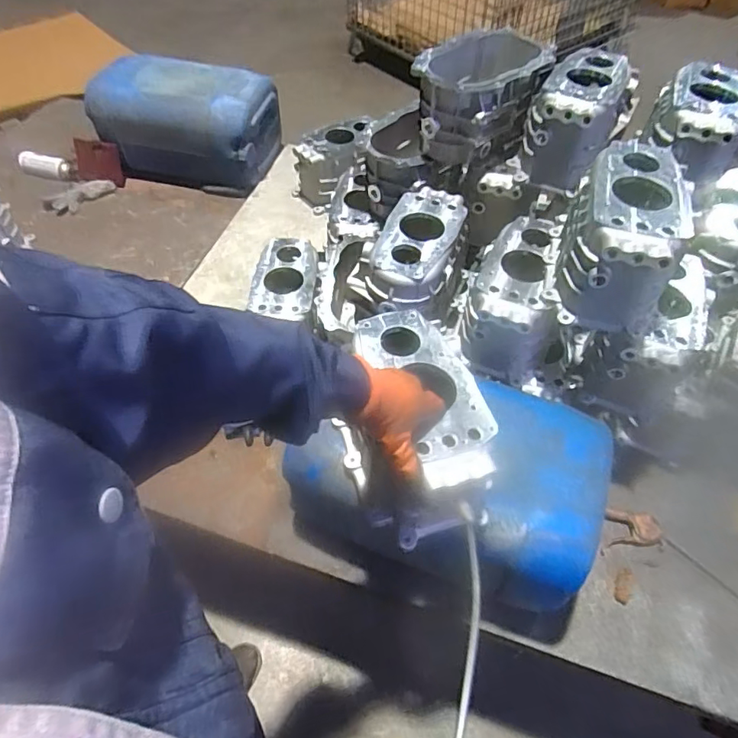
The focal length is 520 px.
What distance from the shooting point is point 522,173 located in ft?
3.232

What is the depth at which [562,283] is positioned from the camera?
785 millimetres

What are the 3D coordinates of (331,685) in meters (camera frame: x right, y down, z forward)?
(-0.082, 0.699, 1.149)

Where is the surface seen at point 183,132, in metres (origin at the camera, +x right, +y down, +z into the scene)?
(-0.500, -0.638, 1.403)

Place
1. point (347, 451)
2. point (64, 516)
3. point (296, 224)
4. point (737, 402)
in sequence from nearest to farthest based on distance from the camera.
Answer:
point (64, 516), point (347, 451), point (737, 402), point (296, 224)

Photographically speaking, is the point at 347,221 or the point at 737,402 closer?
the point at 737,402

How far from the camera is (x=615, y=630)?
0.832 m

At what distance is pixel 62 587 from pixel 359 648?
3.778 ft

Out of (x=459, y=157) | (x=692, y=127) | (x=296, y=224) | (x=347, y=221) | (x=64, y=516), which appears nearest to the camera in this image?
(x=64, y=516)

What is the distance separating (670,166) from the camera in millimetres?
734

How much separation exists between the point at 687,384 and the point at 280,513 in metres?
0.776

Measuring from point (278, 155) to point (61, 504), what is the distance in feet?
5.296

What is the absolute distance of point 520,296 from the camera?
835mm

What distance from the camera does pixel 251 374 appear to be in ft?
1.277

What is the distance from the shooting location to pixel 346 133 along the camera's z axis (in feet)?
4.629

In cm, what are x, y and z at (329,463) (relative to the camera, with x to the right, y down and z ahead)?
(-5.7, 13.6, 74.9)

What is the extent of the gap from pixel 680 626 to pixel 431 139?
0.955 metres

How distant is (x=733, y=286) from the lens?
3.185ft

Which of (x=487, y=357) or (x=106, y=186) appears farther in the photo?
(x=106, y=186)

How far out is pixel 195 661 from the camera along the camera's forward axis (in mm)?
246

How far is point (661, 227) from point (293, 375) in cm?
54.7

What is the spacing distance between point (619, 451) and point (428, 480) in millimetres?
641

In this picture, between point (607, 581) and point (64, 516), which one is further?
point (607, 581)
